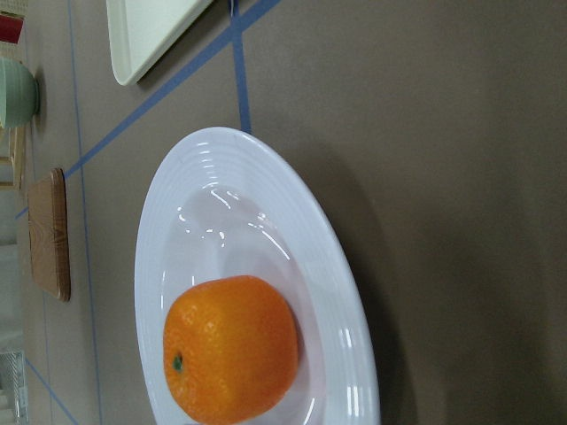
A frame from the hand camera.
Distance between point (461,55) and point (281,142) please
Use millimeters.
102

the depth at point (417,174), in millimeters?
157

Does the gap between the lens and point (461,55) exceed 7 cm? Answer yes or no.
yes

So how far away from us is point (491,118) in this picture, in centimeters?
13.4

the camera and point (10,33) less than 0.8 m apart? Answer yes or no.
no

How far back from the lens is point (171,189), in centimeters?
25.3

